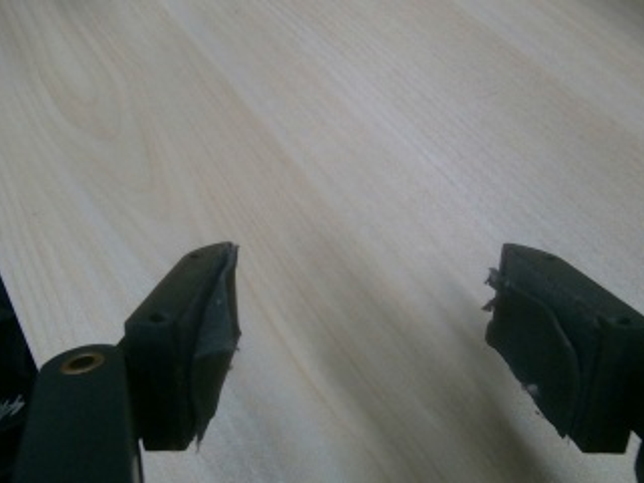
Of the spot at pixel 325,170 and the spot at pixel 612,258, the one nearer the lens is the spot at pixel 612,258.
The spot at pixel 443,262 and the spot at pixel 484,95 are 2.2 inches apart.
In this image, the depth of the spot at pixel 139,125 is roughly 6.7 inches.
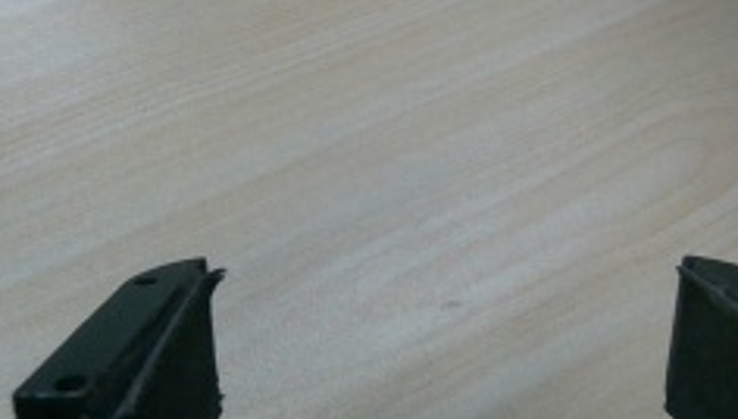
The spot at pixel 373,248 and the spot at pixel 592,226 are 2.1 inches apart.
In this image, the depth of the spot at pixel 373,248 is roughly 6.0 inches.
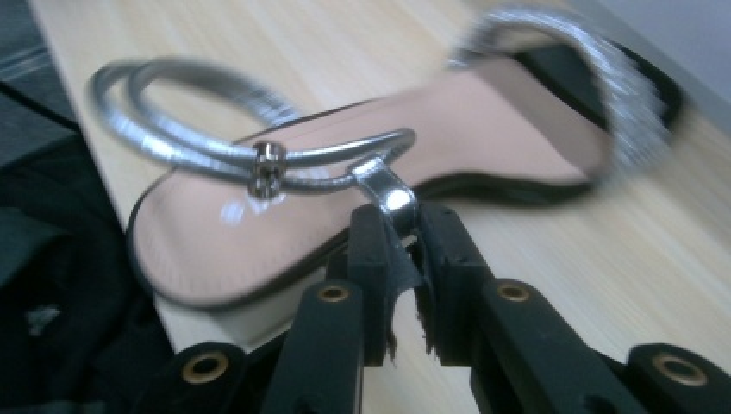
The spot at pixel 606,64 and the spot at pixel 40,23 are 12.4 inches apart.
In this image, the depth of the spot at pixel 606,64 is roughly 6.8 inches.
